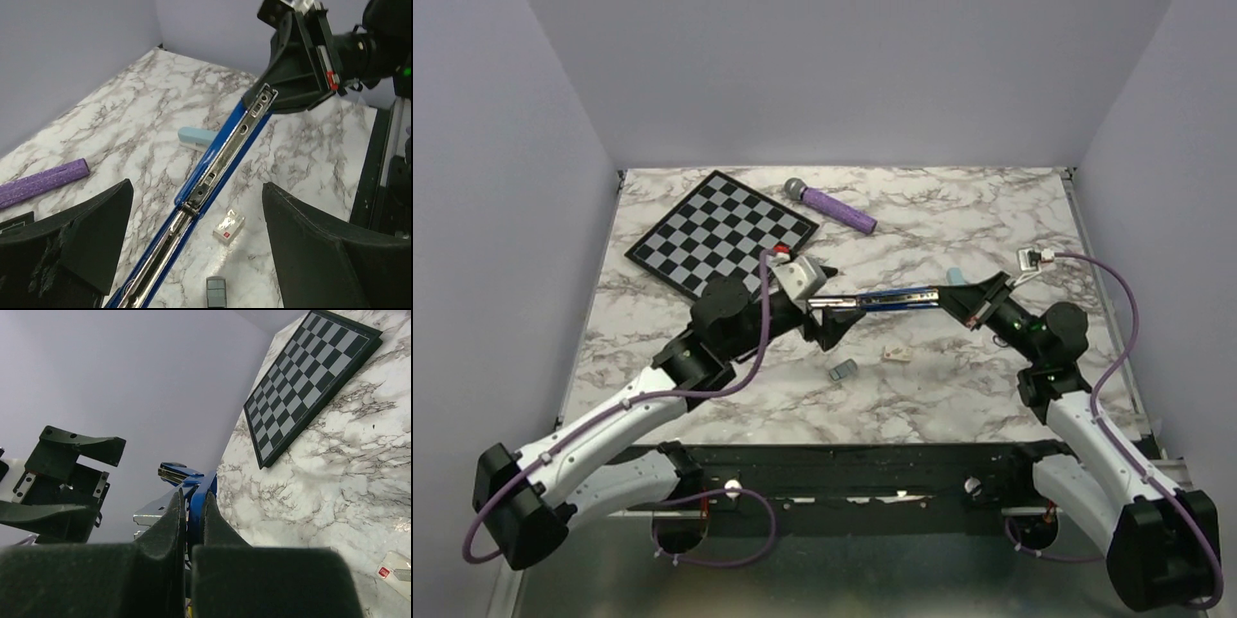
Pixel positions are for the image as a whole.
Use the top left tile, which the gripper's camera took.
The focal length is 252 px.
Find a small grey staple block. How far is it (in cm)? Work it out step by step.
Pixel: (216, 293)
Opposite edges: (206, 292), (226, 291)
Span in pixels = sqrt((226 - 206)^2 + (292 - 291)^2) = 20 px
Actual span: about 3.0 cm
Distance from the camera = focal length * actual span / span in pixels = 252 * 3.0 / 20 = 37.8 cm
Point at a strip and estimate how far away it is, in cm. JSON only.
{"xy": [224, 154], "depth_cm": 22.7}
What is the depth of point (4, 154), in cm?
57.4
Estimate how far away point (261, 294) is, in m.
0.372
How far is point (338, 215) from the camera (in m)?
0.447
